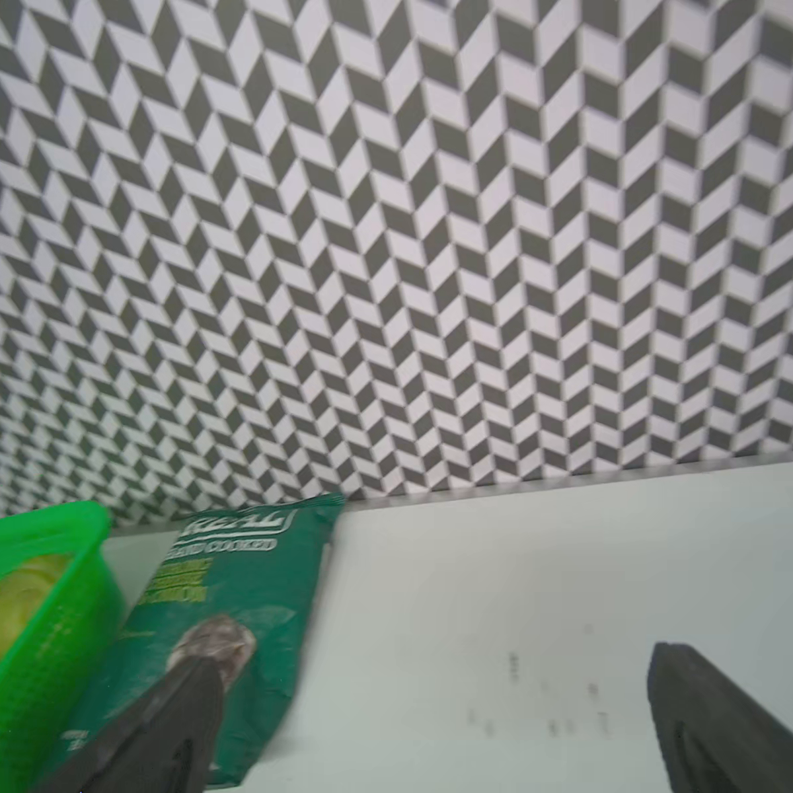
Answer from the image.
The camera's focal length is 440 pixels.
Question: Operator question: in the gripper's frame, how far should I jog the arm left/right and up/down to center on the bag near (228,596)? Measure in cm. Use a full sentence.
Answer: The in-plane displacement from the gripper axis to the bag near (228,596) amounts to 14.6 cm to the left and 20.2 cm down.

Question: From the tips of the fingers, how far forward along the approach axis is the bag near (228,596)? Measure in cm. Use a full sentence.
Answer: The gripper's remaining advance to be level with the bag near (228,596) is 20.0 cm.

